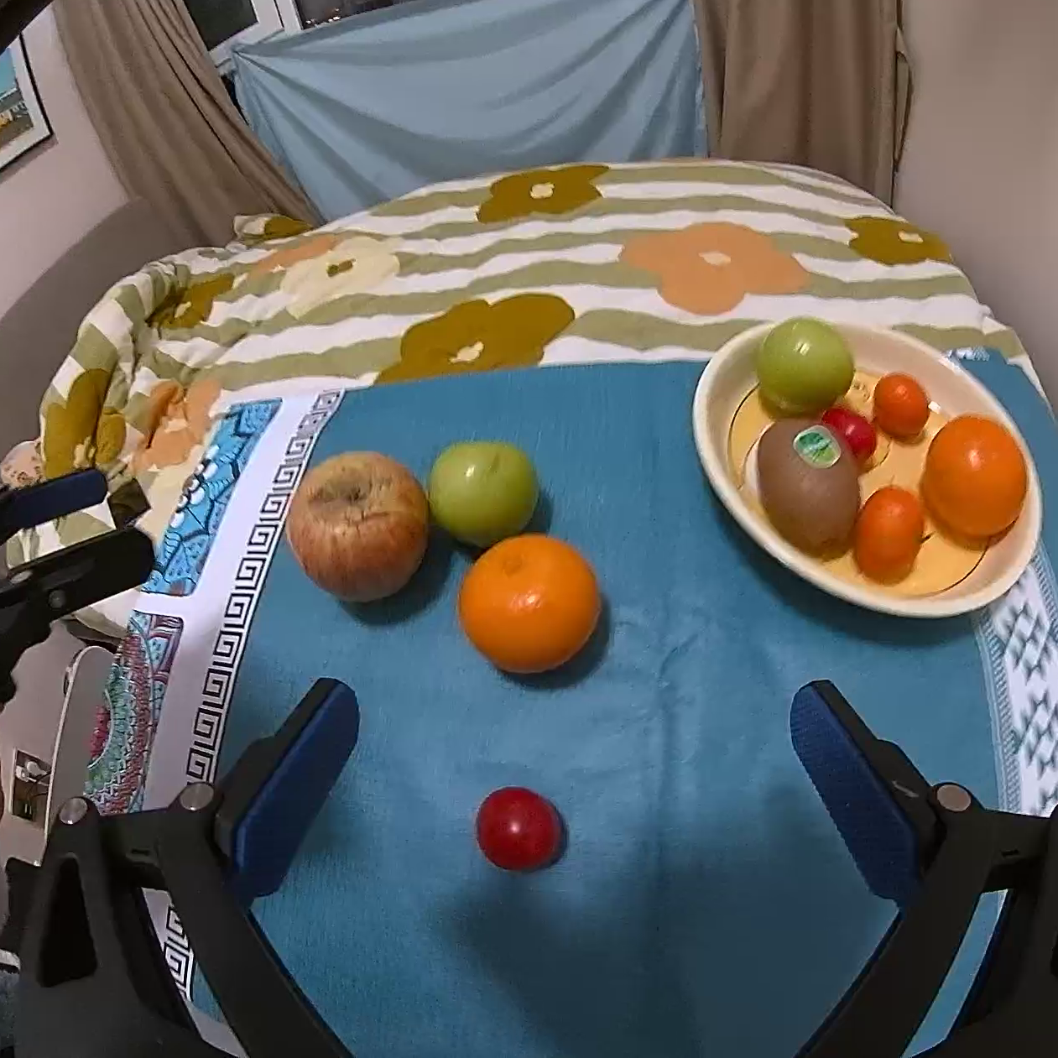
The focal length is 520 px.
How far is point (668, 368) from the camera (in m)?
0.316
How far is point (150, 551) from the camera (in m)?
0.121
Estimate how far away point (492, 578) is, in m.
0.199
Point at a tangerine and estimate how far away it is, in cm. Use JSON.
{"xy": [529, 605], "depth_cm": 19.1}
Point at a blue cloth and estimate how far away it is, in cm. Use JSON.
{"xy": [706, 912], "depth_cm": 15.7}
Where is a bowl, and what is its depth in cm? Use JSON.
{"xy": [954, 578], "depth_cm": 20.1}
